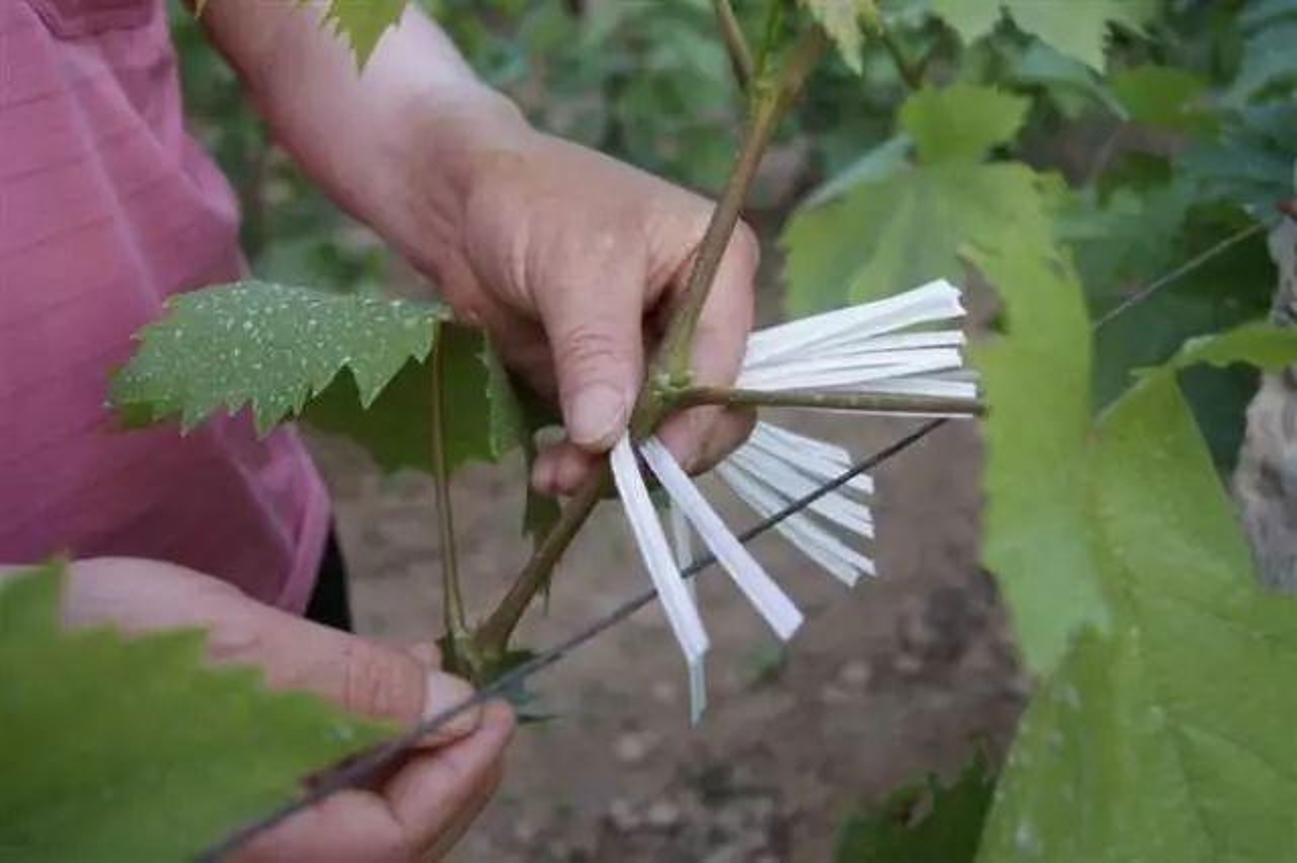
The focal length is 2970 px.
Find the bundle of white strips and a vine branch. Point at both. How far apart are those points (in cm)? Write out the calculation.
Bundle of white strips: at (793, 456), depth ≈ 124.6 cm
Vine branch: at (669, 345), depth ≈ 114.4 cm
Difference in the image plane ≈ 6.8 cm
Depth difference = 124.6 − 114.4 = 10.2 cm
Total distance = √(difference in the image plane² + depth difference²) = √(6.8² + 10.2²) = 12.3 cm
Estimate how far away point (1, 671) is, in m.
0.873
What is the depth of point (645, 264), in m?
1.261
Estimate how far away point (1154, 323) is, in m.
1.533
